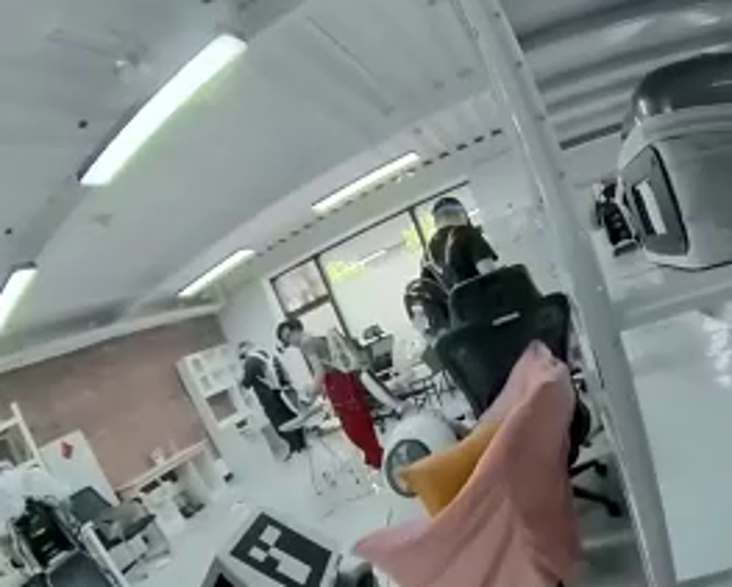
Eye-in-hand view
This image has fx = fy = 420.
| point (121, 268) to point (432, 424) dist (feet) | 15 |
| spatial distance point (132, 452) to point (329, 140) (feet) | 13 |
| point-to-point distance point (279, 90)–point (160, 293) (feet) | 11 |
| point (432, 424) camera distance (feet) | 4 |
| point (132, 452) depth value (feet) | 15 |
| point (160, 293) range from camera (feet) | 18 |
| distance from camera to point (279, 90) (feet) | 10 |
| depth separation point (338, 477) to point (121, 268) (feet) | 3 |
